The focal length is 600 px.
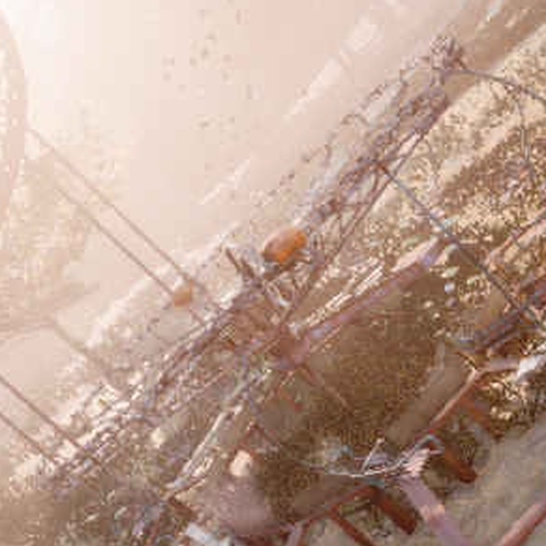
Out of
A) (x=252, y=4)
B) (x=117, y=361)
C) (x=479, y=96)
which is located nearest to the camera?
(x=479, y=96)

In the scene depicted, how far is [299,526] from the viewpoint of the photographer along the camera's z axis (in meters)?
8.85

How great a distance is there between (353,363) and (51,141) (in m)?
25.4

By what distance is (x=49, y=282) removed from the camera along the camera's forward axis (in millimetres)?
36247

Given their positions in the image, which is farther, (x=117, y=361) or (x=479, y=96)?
(x=117, y=361)

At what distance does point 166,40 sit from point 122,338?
3570 centimetres

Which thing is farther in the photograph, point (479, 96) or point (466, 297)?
point (479, 96)

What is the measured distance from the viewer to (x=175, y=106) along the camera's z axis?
231ft

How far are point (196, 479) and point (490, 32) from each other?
25.5 meters

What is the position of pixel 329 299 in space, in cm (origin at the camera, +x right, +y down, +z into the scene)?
(142, 90, 1780)

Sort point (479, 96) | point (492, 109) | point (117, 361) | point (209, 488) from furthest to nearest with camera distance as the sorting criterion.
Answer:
point (117, 361) → point (479, 96) → point (492, 109) → point (209, 488)

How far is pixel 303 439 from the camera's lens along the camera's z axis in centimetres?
1270

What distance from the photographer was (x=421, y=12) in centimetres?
8329

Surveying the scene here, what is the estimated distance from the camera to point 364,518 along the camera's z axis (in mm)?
9915

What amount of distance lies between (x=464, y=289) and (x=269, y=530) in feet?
20.1

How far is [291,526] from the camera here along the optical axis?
355 inches

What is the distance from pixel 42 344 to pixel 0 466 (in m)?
40.6

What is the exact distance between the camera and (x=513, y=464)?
798 cm

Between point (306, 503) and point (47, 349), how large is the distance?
192 feet

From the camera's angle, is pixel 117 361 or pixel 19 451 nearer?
pixel 19 451

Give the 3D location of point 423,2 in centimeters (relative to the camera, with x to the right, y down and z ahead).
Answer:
(1605, -3027, 8476)

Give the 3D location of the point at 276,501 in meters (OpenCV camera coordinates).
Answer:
(0.08, 4.60, 11.65)

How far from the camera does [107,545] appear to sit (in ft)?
58.2
